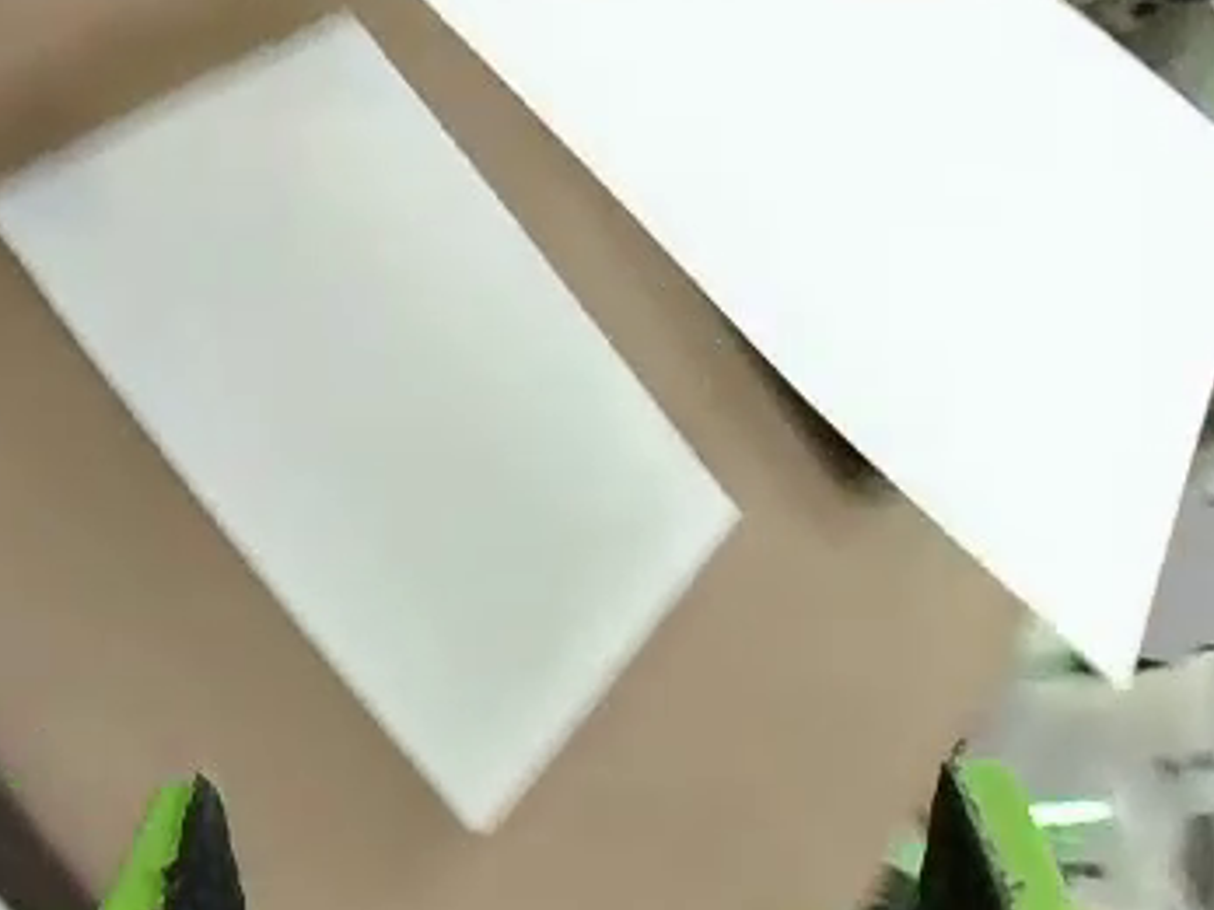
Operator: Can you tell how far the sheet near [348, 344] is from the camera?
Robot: Somewhere near 49.3 centimetres.
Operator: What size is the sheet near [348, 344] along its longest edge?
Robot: It measures roughly 29.8 centimetres.
